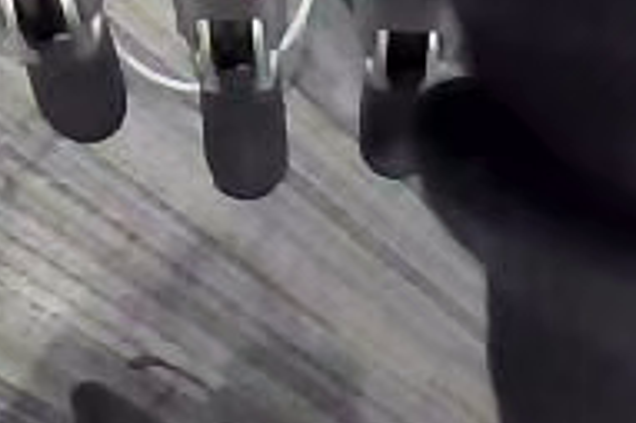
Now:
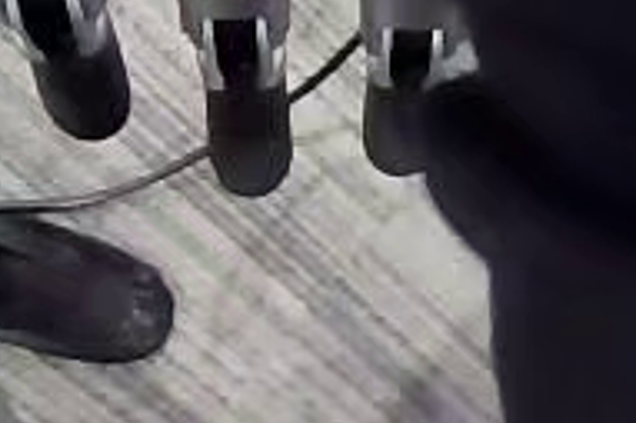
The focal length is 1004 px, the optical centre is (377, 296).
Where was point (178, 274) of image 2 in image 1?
out of view
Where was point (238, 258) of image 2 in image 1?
out of view
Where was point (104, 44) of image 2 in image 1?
on the gripper
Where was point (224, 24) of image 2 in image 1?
on the gripper
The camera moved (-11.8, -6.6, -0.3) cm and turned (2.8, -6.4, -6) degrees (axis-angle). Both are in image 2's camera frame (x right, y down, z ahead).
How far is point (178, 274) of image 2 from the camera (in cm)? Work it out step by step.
Match in image 1: out of view, so can't triangulate
Depth by eye: about 58.6 cm
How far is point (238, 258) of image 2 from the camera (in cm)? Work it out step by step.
Match in image 1: out of view, so can't triangulate
Depth by eye: about 59.6 cm
